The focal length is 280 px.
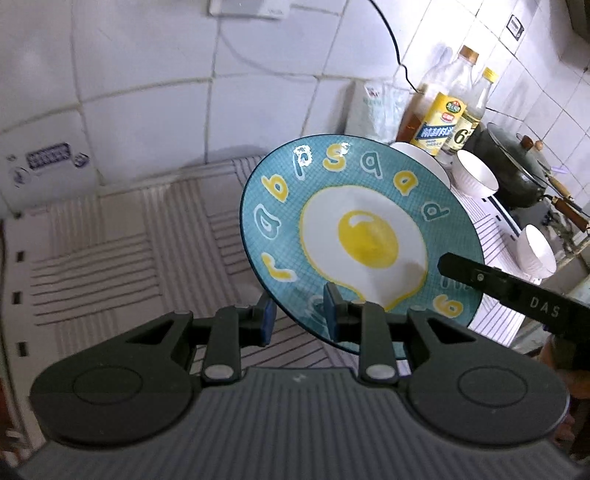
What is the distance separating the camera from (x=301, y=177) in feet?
0.660

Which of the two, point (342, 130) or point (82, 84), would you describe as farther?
point (342, 130)

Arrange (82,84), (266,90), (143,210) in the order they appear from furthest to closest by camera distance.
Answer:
(266,90), (143,210), (82,84)

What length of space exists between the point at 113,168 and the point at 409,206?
13.36 inches

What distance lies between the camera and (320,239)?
18.9 centimetres

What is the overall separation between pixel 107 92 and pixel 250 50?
6.53 inches

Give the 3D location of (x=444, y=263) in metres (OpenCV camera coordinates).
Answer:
(0.105, 0.023, 0.174)

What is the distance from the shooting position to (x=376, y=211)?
0.214 m

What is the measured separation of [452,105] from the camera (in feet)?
1.305

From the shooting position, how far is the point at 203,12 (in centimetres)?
19.9

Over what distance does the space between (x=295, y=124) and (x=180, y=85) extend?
18.8 cm

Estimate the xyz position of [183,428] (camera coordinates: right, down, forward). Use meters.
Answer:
(-0.022, 0.040, 0.041)

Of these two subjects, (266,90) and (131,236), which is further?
(266,90)

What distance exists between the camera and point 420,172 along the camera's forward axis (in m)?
0.222

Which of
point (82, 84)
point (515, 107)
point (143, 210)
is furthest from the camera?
point (515, 107)

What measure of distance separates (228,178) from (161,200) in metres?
0.094

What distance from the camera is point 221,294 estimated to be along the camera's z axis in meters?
0.259

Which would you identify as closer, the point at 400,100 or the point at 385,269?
the point at 385,269

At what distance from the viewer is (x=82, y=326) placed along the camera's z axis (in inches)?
7.60

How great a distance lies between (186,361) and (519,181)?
0.757 metres

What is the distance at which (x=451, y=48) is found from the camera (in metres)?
0.383

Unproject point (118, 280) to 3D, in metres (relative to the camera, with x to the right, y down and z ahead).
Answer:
(-0.179, 0.051, 0.233)

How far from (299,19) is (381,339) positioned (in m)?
0.330
